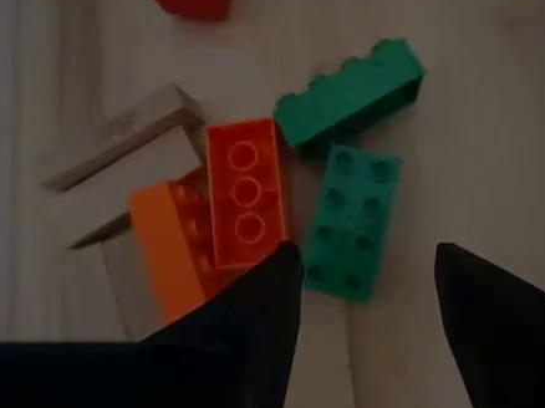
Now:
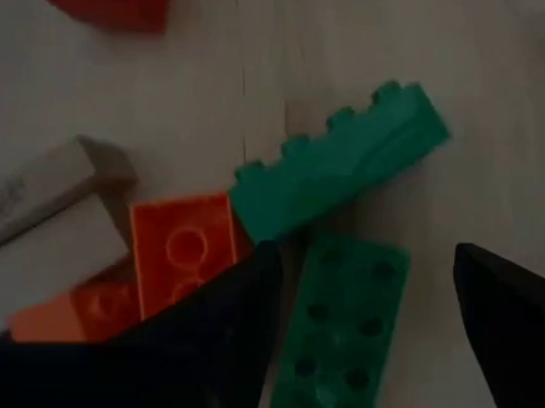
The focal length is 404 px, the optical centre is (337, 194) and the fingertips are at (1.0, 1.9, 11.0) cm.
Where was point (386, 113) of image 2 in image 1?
[380, 58]
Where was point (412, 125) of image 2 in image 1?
[398, 65]
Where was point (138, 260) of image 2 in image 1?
[210, 166]
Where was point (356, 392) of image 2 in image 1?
[363, 253]
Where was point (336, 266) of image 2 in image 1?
[348, 163]
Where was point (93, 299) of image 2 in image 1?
[180, 189]
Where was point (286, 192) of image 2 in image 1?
[312, 110]
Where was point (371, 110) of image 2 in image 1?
[369, 57]
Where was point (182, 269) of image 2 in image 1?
[239, 171]
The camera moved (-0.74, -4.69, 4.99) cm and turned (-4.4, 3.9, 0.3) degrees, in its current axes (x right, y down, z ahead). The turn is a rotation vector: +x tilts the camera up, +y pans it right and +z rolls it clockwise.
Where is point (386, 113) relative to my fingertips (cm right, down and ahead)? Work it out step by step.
In image 1: (380, 58)
Lens distortion: small
With the camera's turn undone = (380, 58) rotated by (4.4, -3.9, -0.3) degrees = (352, 23)
Disparity in y = 23 − 113 = -90 px
Pixels from centre = 23 − 194 = -171 px
Depth = (focal length × move down − pixels from centre × move ahead) ÷ disparity = (404 × (-4.69) − (-171) × 4.99) ÷ (-90) = (-1894.76 − (-853.29)) ÷ (-90) = -1041.47 ÷ (-90) = 11.6 cm
Right of the camera = (x − centre x) × depth ÷ focal length = (386 − 337) × 11.6 ÷ 404 = 1.4 cm
Down from the camera = (y − centre y) × depth ÷ focal length = (113 − 194) × 11.6 ÷ 404 = -2.3 cm
From the fingertips = (right, down, depth) − fingertips = (1.4, -2.3, 11.6) − (1.0, 1.9, 11.0) = (0.4, -4.2, 0.6) cm
Between the fingers? no
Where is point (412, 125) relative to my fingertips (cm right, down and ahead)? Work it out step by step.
In image 1: (398, 65)
Lens distortion: small
With the camera's turn undone = (398, 65) rotated by (4.4, -3.9, -0.3) degrees = (371, 31)
Disparity in y = 31 − 125 = -94 px
Pixels from centre = 31 − 194 = -163 px
Depth = (focal length × move down − pixels from centre × move ahead) ÷ disparity = (404 × (-4.69) − (-163) × 4.99) ÷ (-94) = (-1894.76 − (-813.37)) ÷ (-94) = -1081.39 ÷ (-94) = 11.5 cm
Right of the camera = (x − centre x) × depth ÷ focal length = (412 − 337) × 11.5 ÷ 404 = 2.1 cm
Down from the camera = (y − centre y) × depth ÷ focal length = (125 − 194) × 11.5 ÷ 404 = -2.0 cm
From the fingertips = (right, down, depth) − fingertips = (2.1, -2.0, 11.5) − (1.0, 1.9, 11.0) = (1.1, -3.9, 0.5) cm
Between the fingers? no
